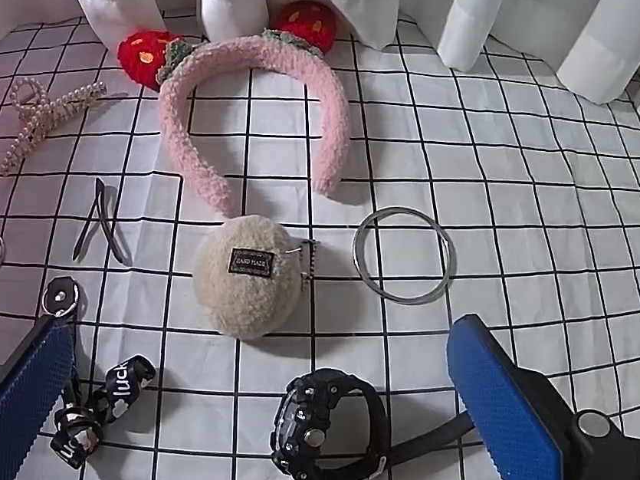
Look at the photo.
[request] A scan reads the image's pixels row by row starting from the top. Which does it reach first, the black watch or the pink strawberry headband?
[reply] the pink strawberry headband
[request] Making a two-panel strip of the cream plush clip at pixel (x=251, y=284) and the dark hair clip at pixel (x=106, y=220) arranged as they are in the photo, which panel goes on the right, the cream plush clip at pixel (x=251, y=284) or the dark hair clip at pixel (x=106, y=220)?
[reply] the cream plush clip
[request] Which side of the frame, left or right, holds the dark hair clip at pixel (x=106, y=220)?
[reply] left
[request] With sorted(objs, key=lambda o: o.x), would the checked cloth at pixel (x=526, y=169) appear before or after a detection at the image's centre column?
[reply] after
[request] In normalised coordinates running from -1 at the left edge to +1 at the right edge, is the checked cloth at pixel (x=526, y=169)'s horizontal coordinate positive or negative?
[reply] positive
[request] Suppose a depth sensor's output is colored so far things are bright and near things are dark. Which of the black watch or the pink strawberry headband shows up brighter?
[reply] the pink strawberry headband
